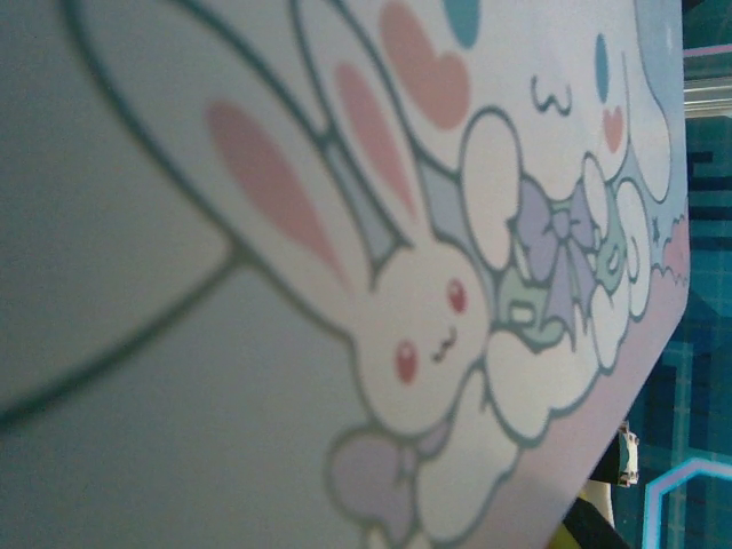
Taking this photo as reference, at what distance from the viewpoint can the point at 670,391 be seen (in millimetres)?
591

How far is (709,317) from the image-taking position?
589 millimetres

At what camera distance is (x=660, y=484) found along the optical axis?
575 millimetres

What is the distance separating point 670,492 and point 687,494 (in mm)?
18

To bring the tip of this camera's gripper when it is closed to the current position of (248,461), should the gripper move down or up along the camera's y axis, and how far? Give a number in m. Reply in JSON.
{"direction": "up", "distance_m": 0.021}

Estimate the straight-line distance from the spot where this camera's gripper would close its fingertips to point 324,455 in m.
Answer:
0.062

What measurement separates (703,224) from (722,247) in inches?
1.51

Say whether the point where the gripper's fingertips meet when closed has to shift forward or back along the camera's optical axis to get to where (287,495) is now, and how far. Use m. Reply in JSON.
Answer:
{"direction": "back", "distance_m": 0.061}

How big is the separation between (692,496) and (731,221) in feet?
1.204

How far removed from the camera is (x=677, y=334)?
0.601m

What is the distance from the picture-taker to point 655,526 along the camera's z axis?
22.34 inches

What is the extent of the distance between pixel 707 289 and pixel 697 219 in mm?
101

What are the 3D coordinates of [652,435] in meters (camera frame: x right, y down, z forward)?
(0.384, 0.216, 0.589)

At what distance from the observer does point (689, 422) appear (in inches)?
22.67

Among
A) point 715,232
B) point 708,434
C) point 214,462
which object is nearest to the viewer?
point 214,462

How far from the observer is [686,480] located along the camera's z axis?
0.565m

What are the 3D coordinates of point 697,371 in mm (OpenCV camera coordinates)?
(439, 129, 583)

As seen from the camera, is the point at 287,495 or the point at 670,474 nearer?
the point at 287,495

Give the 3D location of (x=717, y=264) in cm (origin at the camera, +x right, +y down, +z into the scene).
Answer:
(47.7, -1.2, 59.7)

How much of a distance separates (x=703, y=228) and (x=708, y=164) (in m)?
0.094

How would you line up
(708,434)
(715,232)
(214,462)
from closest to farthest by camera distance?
1. (214,462)
2. (708,434)
3. (715,232)

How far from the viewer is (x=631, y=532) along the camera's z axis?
1.893 ft

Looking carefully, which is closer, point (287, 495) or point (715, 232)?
point (287, 495)

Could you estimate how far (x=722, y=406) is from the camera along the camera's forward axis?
0.565m

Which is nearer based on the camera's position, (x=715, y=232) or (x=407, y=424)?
(x=407, y=424)

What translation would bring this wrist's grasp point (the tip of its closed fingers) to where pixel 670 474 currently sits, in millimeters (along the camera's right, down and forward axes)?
(395, 226, 480)

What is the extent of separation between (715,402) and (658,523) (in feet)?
0.567
